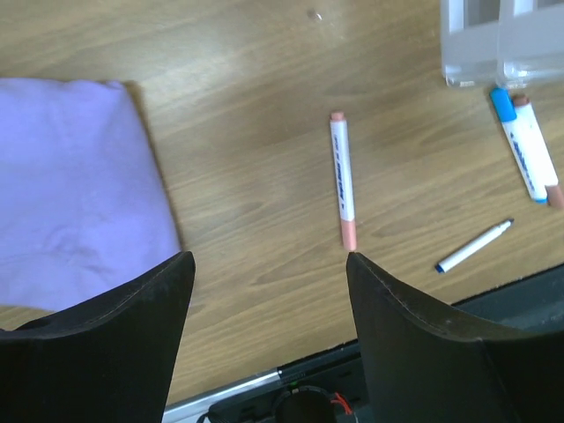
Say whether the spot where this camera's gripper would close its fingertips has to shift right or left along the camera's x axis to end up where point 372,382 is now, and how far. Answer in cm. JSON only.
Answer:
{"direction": "right", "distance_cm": 3.5}

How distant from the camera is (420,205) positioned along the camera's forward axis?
321 mm

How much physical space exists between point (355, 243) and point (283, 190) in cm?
8.5

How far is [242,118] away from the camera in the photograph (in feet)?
0.904

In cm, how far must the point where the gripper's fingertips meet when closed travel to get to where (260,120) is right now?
16.0

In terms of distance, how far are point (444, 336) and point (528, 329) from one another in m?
0.424

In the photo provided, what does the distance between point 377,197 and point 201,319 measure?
0.204 m

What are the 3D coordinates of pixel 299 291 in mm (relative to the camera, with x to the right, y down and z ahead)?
(14, 74, 337)

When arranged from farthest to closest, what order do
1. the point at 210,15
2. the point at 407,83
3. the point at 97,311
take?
the point at 407,83
the point at 210,15
the point at 97,311

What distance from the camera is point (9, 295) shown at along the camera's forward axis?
27.9cm

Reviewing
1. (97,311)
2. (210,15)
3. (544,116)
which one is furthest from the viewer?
(544,116)

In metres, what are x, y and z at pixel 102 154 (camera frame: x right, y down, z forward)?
(-0.126, -0.042, 0.238)

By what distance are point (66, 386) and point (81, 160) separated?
20.8 cm

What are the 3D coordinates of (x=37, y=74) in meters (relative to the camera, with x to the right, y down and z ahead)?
(-0.179, -0.103, 0.248)

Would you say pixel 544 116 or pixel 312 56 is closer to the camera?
pixel 312 56

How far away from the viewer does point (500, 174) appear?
12.58 inches

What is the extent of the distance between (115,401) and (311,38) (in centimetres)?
26.1

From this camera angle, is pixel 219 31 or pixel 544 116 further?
pixel 544 116

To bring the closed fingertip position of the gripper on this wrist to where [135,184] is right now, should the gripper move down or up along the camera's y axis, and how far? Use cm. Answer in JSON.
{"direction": "up", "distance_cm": 4.2}

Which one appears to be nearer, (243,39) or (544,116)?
(243,39)

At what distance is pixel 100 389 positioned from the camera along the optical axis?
0.249 ft

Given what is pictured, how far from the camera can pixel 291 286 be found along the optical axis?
1.096ft

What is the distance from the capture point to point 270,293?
0.334 m

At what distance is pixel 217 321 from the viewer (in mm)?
337

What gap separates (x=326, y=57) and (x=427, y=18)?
0.085m

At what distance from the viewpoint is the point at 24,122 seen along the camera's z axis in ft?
0.715

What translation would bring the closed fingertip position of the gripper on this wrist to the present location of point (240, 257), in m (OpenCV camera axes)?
(-0.034, 0.020, 0.168)
